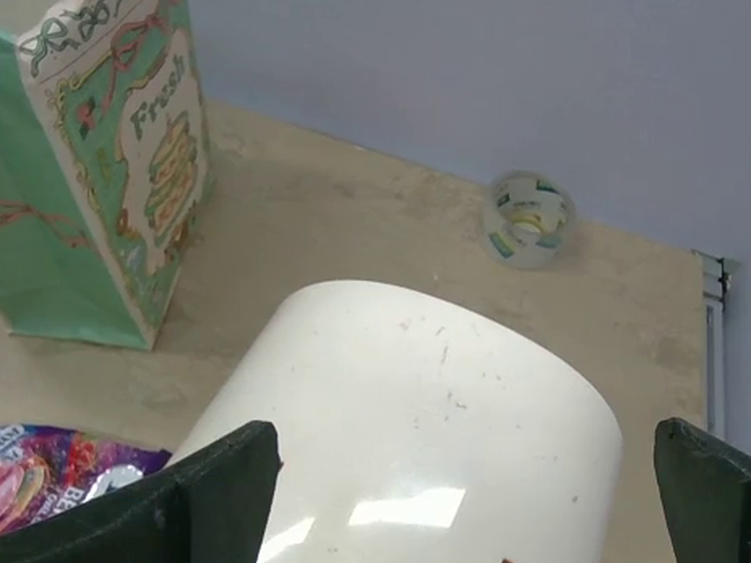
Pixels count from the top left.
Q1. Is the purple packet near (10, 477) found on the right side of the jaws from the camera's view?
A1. No.

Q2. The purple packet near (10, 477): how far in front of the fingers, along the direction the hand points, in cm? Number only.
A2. 12.0

